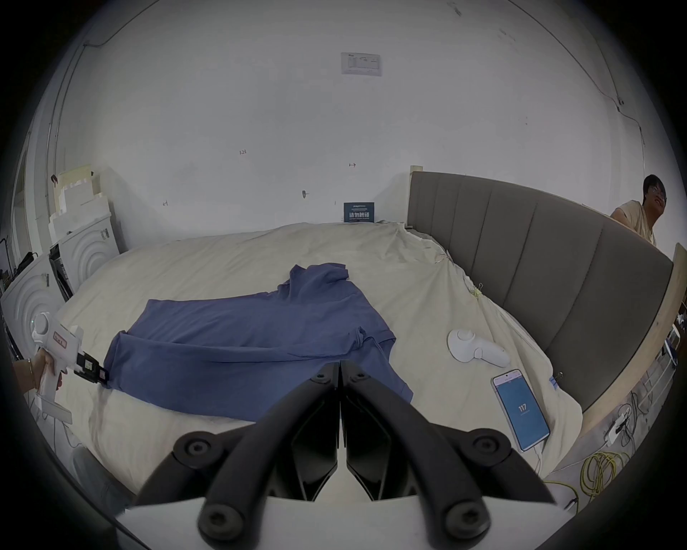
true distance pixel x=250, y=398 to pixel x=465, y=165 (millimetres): 1473
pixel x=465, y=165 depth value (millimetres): 1008
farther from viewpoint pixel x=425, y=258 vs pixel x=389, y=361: pixel x=425, y=258
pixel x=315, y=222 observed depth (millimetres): 1130
